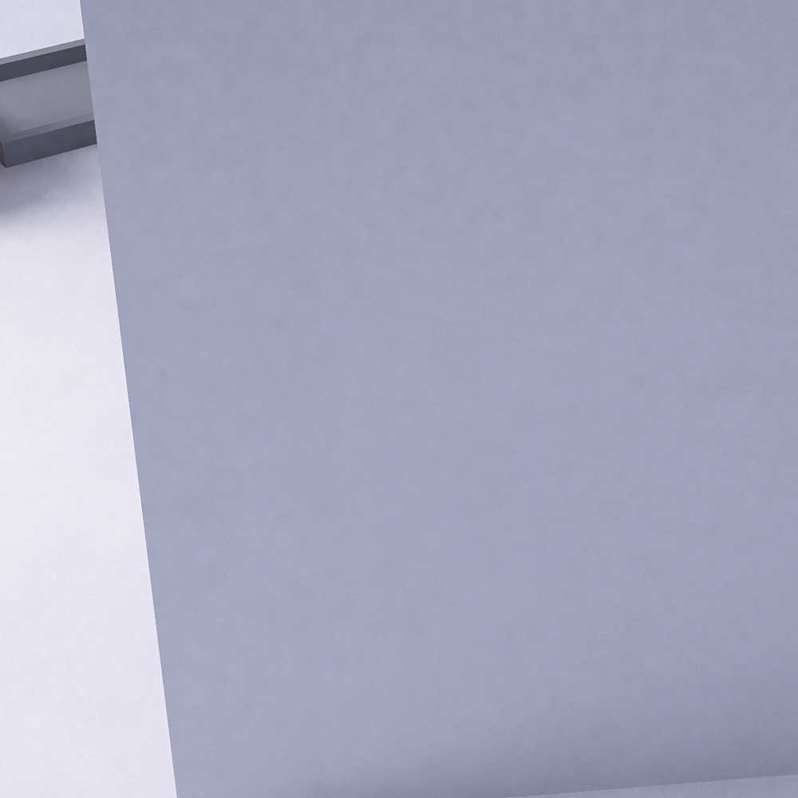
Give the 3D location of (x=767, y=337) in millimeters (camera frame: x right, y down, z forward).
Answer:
(72, -12, 335)

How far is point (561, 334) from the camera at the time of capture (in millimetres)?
331

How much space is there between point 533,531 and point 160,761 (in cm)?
11.6

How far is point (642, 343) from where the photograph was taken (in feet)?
1.094

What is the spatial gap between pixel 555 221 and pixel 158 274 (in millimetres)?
74

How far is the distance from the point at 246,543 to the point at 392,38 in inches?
4.37

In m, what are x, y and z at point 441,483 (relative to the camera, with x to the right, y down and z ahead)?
(0.009, 0.017, 0.347)

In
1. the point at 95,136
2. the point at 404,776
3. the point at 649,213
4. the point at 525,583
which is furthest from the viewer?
the point at 95,136

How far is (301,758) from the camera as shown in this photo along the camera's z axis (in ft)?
1.261

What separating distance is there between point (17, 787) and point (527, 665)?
12.5cm

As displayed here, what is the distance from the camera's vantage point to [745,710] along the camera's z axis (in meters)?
0.389

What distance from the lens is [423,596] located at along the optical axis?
1.189 feet

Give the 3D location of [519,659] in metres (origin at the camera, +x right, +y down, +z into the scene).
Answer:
(0.026, 0.057, 0.374)

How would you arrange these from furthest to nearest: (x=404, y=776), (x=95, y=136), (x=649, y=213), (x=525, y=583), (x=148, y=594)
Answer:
(x=95, y=136)
(x=148, y=594)
(x=404, y=776)
(x=525, y=583)
(x=649, y=213)

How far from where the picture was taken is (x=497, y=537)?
356 millimetres

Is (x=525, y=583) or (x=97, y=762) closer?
(x=525, y=583)

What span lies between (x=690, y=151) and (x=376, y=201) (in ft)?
0.190

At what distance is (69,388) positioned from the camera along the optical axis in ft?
1.804

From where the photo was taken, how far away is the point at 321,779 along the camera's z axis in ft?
1.274

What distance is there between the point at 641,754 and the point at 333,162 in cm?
16.5

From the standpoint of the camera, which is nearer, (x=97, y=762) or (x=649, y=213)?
(x=649, y=213)

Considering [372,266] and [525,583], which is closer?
[372,266]

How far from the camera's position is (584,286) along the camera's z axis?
325mm
